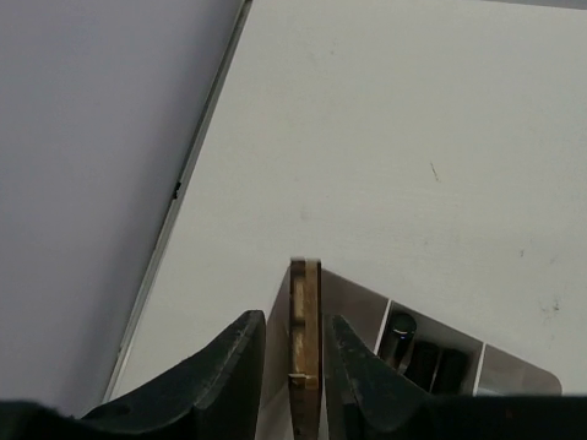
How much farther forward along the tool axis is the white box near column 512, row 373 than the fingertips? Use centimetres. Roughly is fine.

The white box near column 512, row 373: 4 cm.

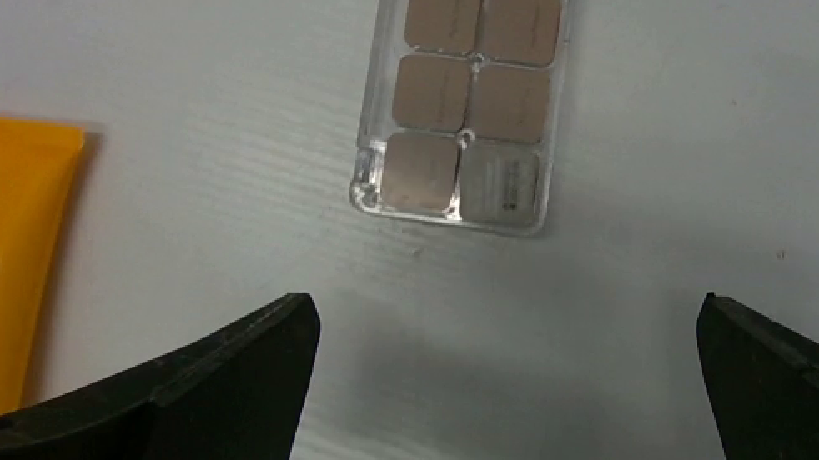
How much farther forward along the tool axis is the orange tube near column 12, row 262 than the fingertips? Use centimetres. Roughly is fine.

The orange tube near column 12, row 262: 2 cm.

